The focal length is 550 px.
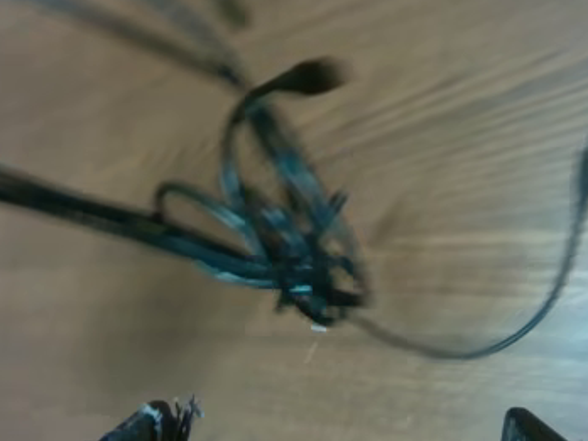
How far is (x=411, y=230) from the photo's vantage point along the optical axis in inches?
16.05

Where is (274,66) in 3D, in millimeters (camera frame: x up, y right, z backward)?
(145, -17, -525)

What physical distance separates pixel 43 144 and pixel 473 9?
60.8 cm

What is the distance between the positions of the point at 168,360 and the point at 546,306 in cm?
36.9

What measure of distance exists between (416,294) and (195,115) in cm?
31.7

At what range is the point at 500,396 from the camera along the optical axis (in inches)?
13.66

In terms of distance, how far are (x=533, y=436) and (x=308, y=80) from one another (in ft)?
1.472

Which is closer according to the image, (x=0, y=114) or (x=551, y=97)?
(x=551, y=97)

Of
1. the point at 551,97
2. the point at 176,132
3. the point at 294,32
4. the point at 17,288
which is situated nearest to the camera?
the point at 551,97

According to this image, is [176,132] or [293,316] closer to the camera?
[293,316]

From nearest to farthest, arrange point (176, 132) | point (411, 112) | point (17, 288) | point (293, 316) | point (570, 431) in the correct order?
point (570, 431) < point (411, 112) < point (293, 316) < point (176, 132) < point (17, 288)

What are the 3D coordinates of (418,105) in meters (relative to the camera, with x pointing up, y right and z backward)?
(0.089, 0.097, -0.421)

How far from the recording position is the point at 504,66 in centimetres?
38.1

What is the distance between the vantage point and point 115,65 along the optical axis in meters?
0.700

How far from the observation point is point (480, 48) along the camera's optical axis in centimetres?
39.5

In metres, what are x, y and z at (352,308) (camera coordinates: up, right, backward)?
(-0.069, 0.047, -0.430)

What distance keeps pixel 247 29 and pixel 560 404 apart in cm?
43.8

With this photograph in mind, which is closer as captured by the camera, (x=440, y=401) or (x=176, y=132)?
(x=440, y=401)

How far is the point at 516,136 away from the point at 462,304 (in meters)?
0.123

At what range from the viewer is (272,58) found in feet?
1.735

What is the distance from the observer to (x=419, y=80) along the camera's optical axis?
0.423m

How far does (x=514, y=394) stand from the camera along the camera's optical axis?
0.342 metres

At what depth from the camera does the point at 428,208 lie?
401mm
